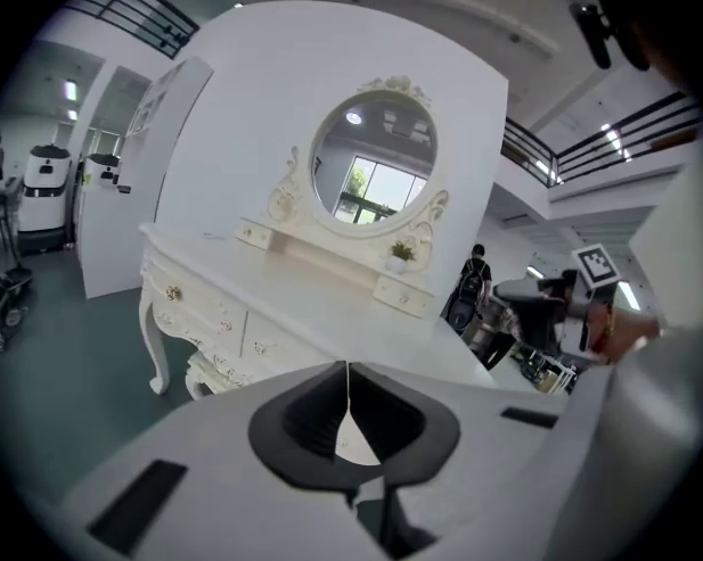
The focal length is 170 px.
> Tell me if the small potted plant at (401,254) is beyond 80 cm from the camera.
no
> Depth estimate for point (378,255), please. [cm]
Point (378,255) sits about 58.7 cm away.
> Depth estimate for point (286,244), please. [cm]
61.3 cm from the camera.
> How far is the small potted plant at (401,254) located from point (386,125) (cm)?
Close to 52.9 cm.
